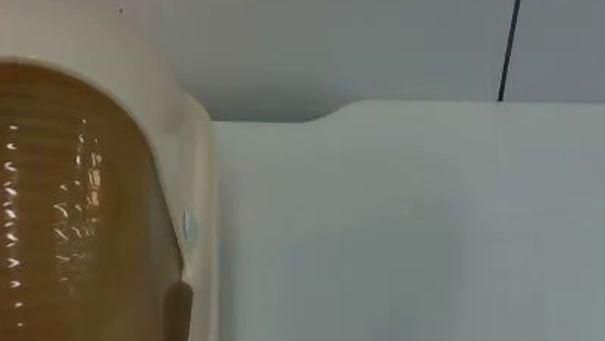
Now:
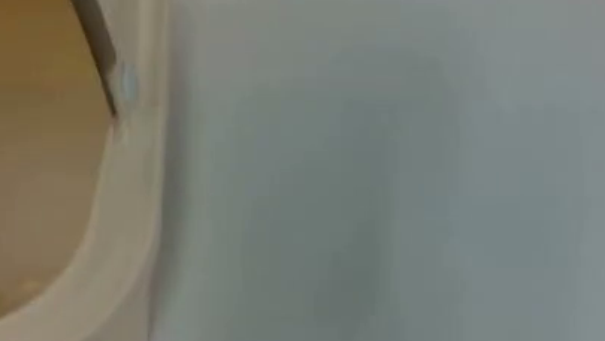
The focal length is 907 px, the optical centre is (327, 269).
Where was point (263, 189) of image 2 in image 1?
[302, 315]
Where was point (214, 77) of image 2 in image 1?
[256, 226]
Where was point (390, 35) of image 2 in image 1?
[403, 181]
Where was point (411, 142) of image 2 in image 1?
[427, 268]
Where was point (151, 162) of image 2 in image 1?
[207, 286]
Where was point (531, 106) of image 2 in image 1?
[529, 231]
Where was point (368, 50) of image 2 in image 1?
[385, 195]
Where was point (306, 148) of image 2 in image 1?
[337, 279]
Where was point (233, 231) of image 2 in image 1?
out of view
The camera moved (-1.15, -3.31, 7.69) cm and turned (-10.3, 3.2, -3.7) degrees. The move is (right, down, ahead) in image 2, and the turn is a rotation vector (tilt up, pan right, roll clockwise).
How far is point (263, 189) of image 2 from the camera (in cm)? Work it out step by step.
In image 1: (302, 315)
Lens distortion: small
Without the rotation = (302, 315) rotated by (10.3, -3.2, 3.7) degrees = (253, 148)
Disparity in y = 148 - 189 = -41 px
Pixels from centre = 148 - 269 = -121 px
Depth = (focal length * move down - pixels from centre * move ahead) / disparity = (907 * (-3.31) - (-121) * 7.69) / (-41) = (-3002.17 - (-930.49)) / (-41) = -2071.68 / (-41) = 50.5 cm
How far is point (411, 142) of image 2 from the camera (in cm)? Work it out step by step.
In image 1: (427, 268)
Lens distortion: small
Without the rotation = (427, 268) rotated by (10.3, -3.2, 3.7) degrees = (382, 109)
Disparity in y = 109 - 142 = -33 px
Pixels from centre = 109 - 269 = -160 px
Depth = (focal length * move down - pixels from centre * move ahead) / disparity = (907 * (-3.31) - (-160) * 7.69) / (-33) = (-3002.17 - (-1230.4)) / (-33) = -1771.77 / (-33) = 53.7 cm
